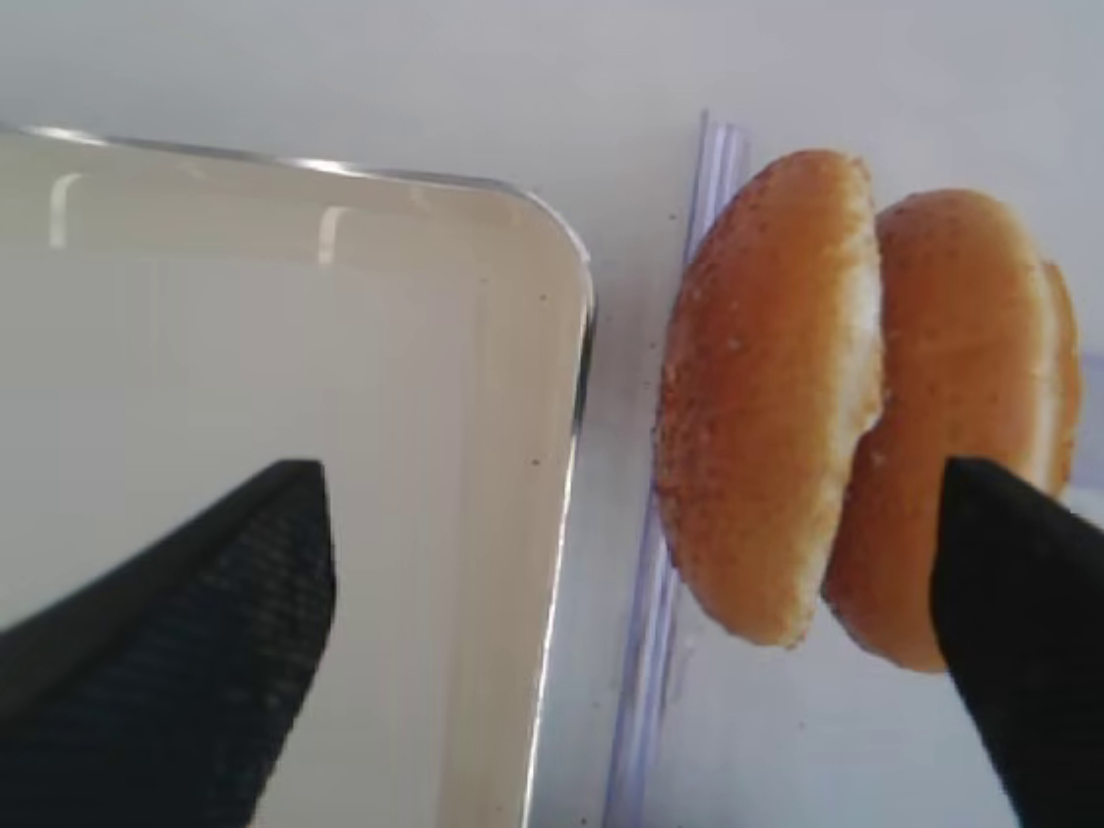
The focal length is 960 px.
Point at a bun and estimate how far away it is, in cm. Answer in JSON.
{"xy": [772, 374], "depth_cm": 14.8}
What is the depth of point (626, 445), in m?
0.254
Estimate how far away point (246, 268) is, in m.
0.258
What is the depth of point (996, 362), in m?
0.159
